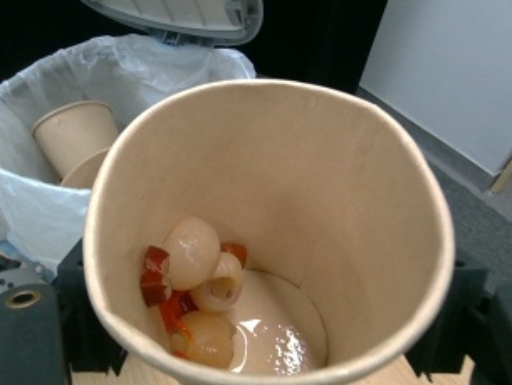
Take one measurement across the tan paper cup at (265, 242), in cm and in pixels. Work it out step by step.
Physical span ≈ 6.8 cm
Opposite edges: (84, 242), (452, 242)
Apparent span = 452 - 84 = 368 px
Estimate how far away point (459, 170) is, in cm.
148.3
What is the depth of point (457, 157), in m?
1.474
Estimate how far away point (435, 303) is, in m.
0.060
